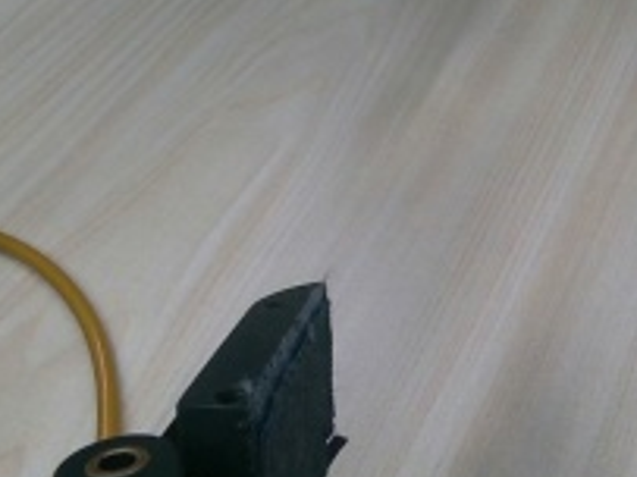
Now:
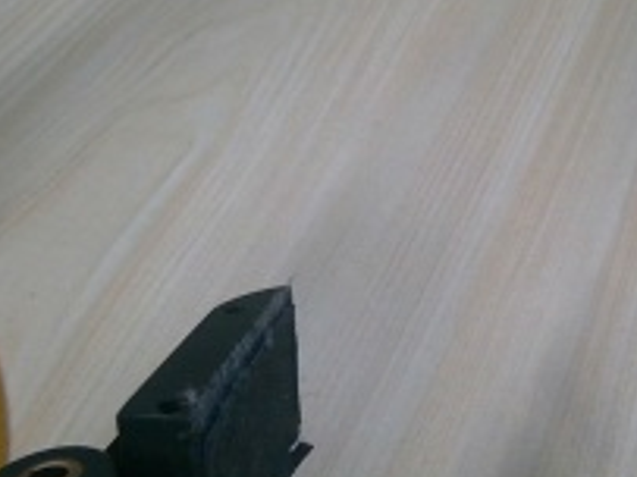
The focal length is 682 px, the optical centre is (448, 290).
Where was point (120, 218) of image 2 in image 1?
[214, 211]
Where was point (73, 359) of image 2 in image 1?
[176, 338]
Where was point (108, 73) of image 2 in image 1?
[198, 77]
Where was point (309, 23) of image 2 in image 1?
[382, 35]
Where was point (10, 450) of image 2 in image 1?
[123, 417]
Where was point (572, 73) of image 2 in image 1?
[628, 90]
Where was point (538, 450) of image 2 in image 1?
[596, 435]
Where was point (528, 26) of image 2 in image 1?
[587, 44]
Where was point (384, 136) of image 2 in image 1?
[454, 144]
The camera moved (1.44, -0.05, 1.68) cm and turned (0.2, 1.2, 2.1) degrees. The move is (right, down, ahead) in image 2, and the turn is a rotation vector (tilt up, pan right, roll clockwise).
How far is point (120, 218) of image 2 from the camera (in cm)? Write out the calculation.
Same point in image 1: (214, 211)
Lens distortion: small
With the camera's turn undone = (214, 211) rotated by (-0.2, -1.2, -2.1) degrees = (195, 222)
Shift in x = 195 - 120 = 75 px
Pixels from centre = 195 - 448 = -253 px
Depth = (focal length * move right - pixels from centre * move ahead) / shift = (682 * 1.44 - (-253) * 1.68) / 75 = (982.08 - (-425.04)) / 75 = 1407.12 / 75 = 18.8 cm
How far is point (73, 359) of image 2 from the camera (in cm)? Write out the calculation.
Same point in image 1: (176, 338)
Lens distortion: small
With the camera's turn undone = (176, 338) rotated by (-0.2, -1.2, -2.1) degrees = (161, 351)
Shift in x = 161 - 73 = 88 px
Pixels from centre = 161 - 448 = -287 px
Depth = (focal length * move right - pixels from centre * move ahead) / shift = (682 * 1.44 - (-287) * 1.68) / 88 = (982.08 - (-482.16)) / 88 = 1464.24 / 88 = 16.6 cm
